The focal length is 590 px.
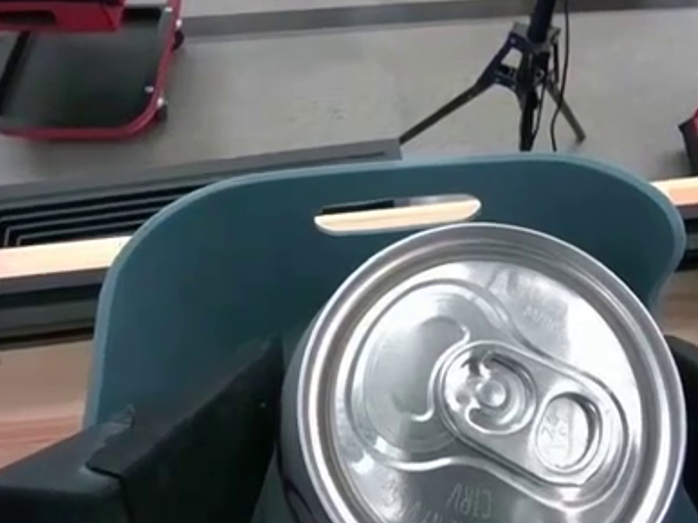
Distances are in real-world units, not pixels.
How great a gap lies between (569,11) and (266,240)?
60.01 inches

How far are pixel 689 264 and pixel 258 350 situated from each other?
0.618 feet

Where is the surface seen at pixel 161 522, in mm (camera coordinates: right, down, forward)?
(-21, 29, 67)

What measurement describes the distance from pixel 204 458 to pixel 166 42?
4.723 ft

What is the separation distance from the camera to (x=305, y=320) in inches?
7.91

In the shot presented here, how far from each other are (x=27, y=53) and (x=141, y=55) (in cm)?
25.9

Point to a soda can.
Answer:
(486, 401)

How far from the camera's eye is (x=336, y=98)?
4.431 feet

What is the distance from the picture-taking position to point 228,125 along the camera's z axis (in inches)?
52.68

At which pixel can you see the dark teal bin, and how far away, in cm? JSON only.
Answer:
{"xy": [193, 253], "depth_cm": 15.6}

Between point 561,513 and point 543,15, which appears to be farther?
point 543,15

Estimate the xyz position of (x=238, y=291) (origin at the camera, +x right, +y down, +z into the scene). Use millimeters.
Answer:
(-32, 9, 176)

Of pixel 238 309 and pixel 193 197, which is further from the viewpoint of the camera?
pixel 238 309

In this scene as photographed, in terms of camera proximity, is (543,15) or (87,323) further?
(543,15)

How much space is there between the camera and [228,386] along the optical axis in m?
0.08

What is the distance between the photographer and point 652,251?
0.15 m

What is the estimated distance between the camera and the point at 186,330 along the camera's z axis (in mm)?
166

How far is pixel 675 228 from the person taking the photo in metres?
0.14

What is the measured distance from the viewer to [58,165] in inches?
52.06
